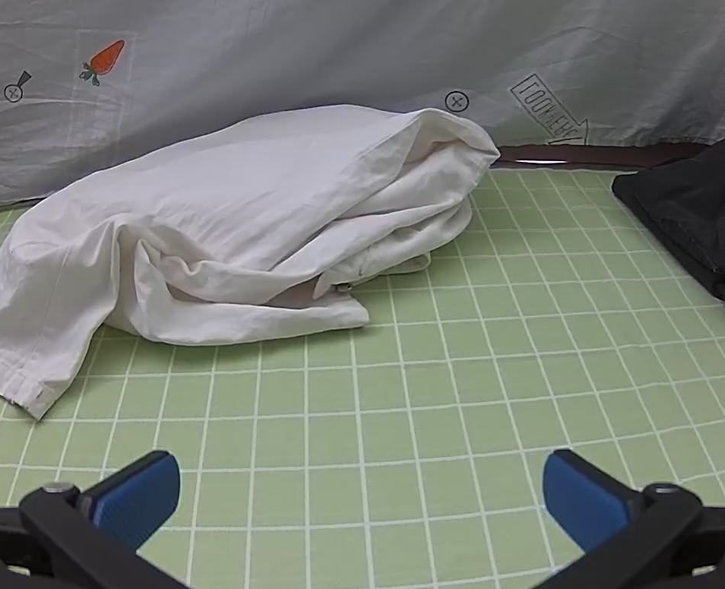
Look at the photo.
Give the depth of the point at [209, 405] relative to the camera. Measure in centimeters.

~42.5 centimeters.

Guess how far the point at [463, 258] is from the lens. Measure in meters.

~0.568 meters.

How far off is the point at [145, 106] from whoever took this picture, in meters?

~0.633 meters.

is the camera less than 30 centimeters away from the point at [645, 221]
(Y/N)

N.

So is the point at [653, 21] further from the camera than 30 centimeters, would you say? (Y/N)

Y.

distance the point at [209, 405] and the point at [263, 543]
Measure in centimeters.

~12.8 centimeters.

